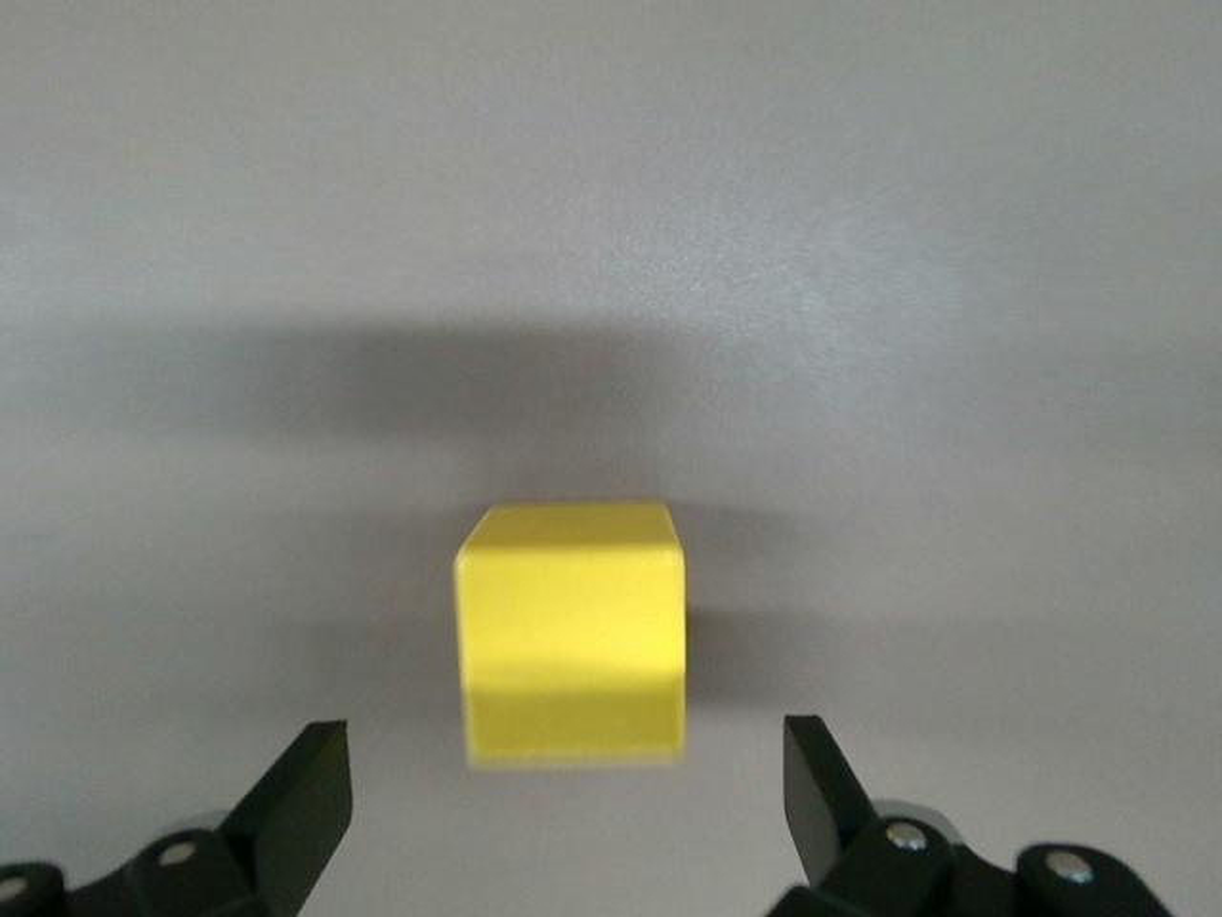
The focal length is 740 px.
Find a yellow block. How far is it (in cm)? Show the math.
Location: (568, 631)
Opposite edges: (457, 638), (686, 630)
Span in pixels = sqrt((686 - 457)^2 + (638 - 630)^2) = 229 px
True span ≈ 4.8 cm
Depth = focal length * true span / span in pixels = 740 * 4.8 / 229 = 15.5 cm
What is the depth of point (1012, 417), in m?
0.198
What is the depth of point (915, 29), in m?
0.182
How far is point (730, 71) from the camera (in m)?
0.184
